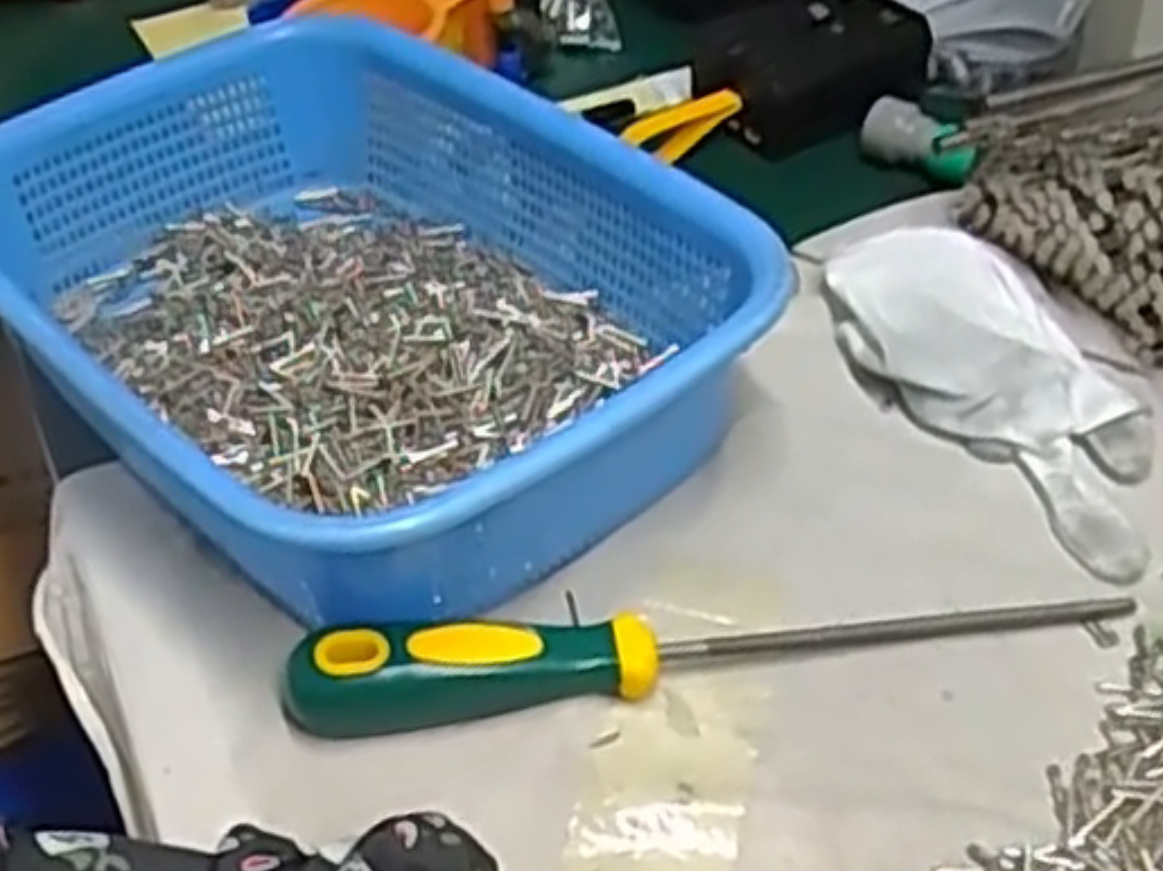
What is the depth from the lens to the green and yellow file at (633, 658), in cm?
42.4
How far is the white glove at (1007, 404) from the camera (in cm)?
50.1
